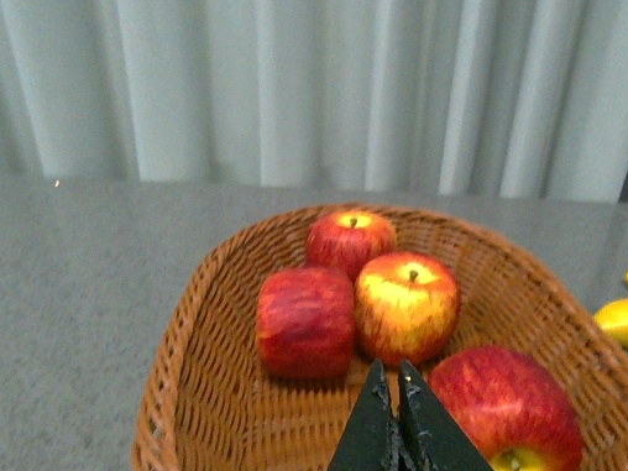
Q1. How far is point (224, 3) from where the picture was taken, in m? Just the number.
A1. 0.615

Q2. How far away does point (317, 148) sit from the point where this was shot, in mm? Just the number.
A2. 679

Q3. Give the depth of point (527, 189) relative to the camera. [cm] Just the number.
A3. 65.7

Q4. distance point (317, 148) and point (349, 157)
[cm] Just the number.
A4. 4.6

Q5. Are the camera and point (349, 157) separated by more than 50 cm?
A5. Yes.

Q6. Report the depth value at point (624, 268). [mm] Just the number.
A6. 477

